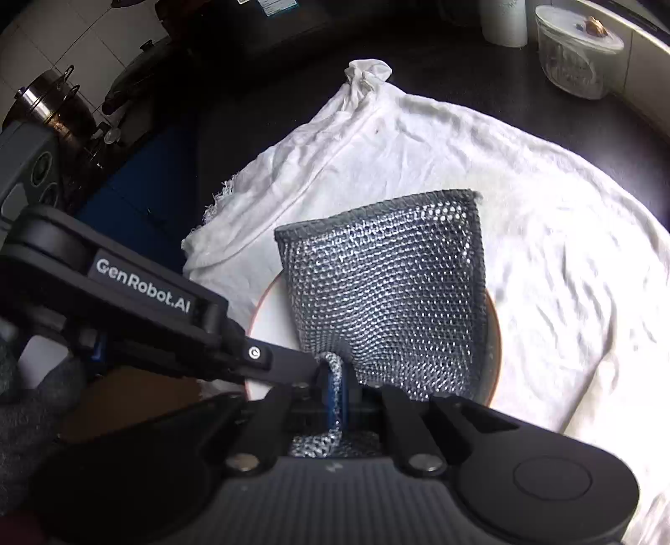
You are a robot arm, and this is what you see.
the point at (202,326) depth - 100 mm
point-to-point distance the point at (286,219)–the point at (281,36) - 308 mm
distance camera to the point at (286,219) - 262 mm
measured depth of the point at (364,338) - 133 mm
